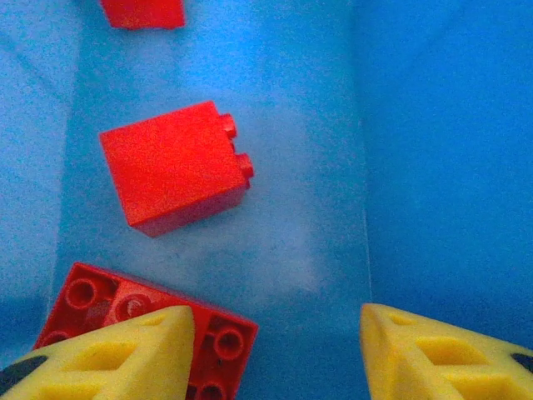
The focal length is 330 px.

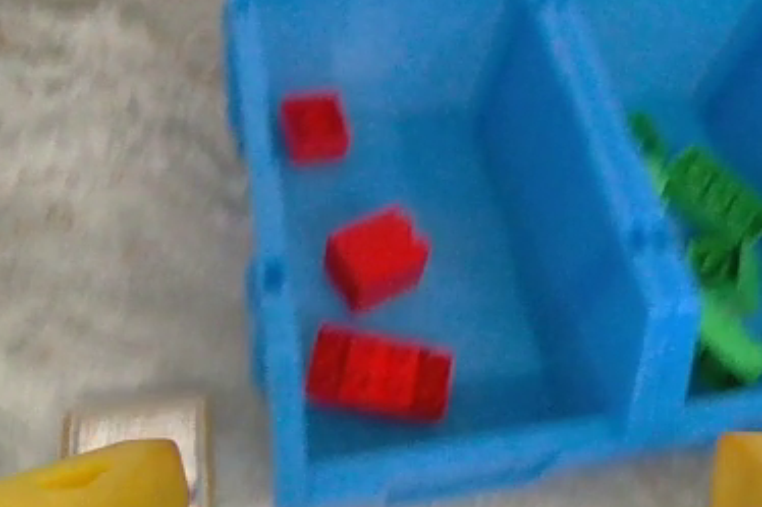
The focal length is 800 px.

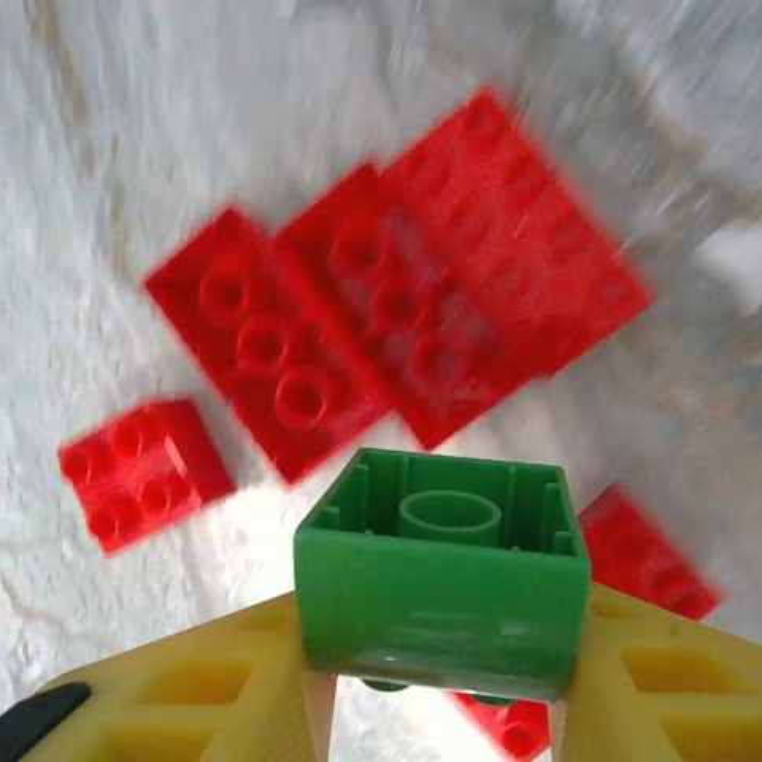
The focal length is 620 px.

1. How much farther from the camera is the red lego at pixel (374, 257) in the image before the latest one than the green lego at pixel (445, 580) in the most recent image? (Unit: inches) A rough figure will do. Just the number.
12
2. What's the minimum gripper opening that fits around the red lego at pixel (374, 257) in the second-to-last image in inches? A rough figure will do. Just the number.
2
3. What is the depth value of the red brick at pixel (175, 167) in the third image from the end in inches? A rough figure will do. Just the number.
4
